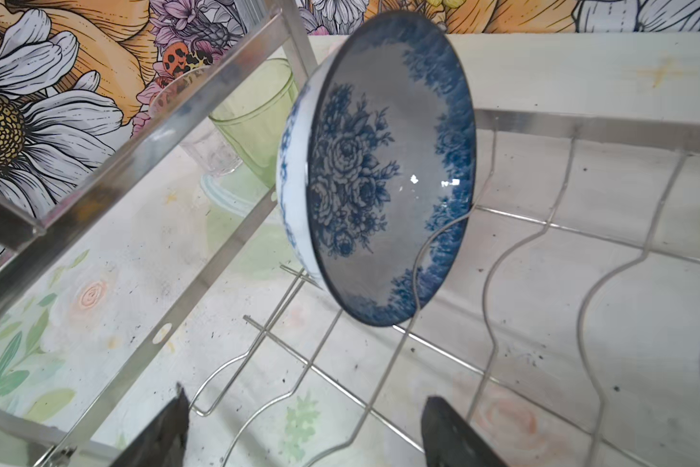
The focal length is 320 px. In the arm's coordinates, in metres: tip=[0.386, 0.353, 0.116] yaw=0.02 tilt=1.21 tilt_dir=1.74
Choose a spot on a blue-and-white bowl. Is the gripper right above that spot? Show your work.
Blue-and-white bowl: pixel (372, 166)
Where the gripper would land: (378, 465)
Offset right in the image ≈ 0.033 m
Offset up in the image ≈ 0.122 m
Image right, in the arm's axes = (cos(yaw), sin(yaw)) = (cos(0.02), sin(0.02)) = (1.000, 0.020)
Image up, in the arm's axes = (-sin(yaw), cos(yaw)) = (-0.020, 1.000)
Move = offset right × image right + offset up × image up = 0.033 × (1.000, 0.020) + 0.122 × (-0.020, 1.000) = (0.031, 0.123) m
Target = tip + move = (0.386, 0.353) + (0.031, 0.123) = (0.417, 0.476) m
Length of the move = √(0.031² + 0.123²) = 0.127 m
Lined up (within 0.02 m)? 0.127 ≥ 0.02, so no
